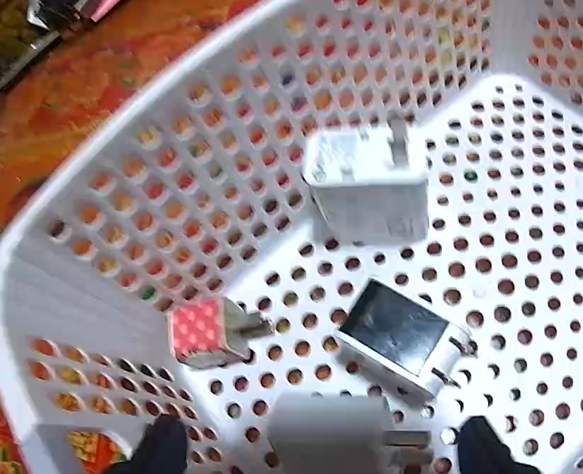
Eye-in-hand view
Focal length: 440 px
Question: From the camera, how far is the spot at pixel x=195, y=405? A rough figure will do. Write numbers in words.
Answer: twenty centimetres

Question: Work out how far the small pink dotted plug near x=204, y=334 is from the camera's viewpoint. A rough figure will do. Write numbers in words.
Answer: nineteen centimetres

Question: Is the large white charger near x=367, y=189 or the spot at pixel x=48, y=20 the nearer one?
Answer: the large white charger near x=367, y=189

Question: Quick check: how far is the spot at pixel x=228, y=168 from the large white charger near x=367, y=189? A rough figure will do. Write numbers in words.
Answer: six centimetres

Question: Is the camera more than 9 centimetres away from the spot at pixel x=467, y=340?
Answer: yes

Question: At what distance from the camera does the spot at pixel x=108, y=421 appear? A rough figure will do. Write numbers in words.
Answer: thirteen centimetres

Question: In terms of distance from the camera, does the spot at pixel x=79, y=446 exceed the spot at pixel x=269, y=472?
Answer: yes

